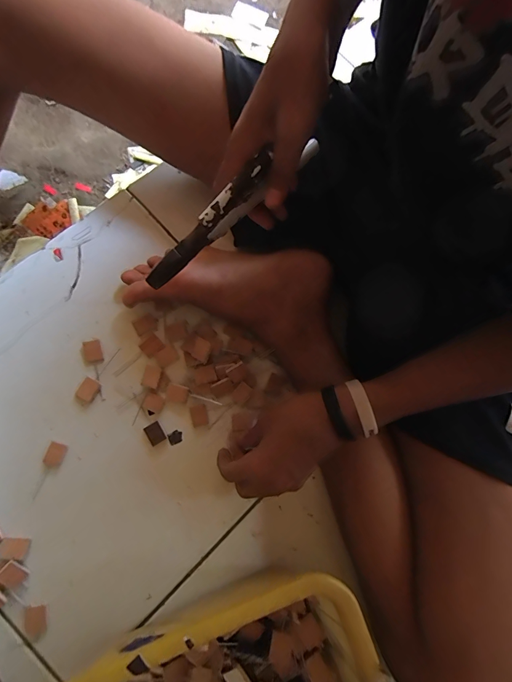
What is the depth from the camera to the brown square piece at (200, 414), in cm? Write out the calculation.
Edge pixels: (199, 403), (199, 427)
Physical span parallel to the image plane ≈ 2.8 cm
Span in pixels = 427 - 403 = 24 px
Focal length ≈ 350 px
Distance from the camera = focal length * physical span / span in pixels = 350 * 2.8 / 24 = 40.8 cm
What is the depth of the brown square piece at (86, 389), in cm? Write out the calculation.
Edge pixels: (96, 379), (80, 403)
Physical span parallel to the image plane ≈ 3.2 cm
Span in pixels = sqrt((96 - 80)^2 + (403 - 379)^2) = 29 px
Distance from the camera = focal length * physical span / span in pixels = 350 * 3.2 / 29 = 38.6 cm
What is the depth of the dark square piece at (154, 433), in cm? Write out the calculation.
Edge pixels: (149, 424), (160, 443)
Physical span parallel to the image plane ≈ 2.5 cm
Span in pixels = sqrt((160 - 149)^2 + (443 - 424)^2) = 22 px
Distance from the camera = focal length * physical span / span in pixels = 350 * 2.5 / 22 = 39.8 cm
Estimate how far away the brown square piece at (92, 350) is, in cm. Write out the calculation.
Edge pixels: (92, 339), (92, 364)
Physical span parallel to the image plane ≈ 2.9 cm
Span in pixels = 364 - 339 = 25 px
Distance from the camera = focal length * physical span / span in pixels = 350 * 2.9 / 25 = 40.6 cm
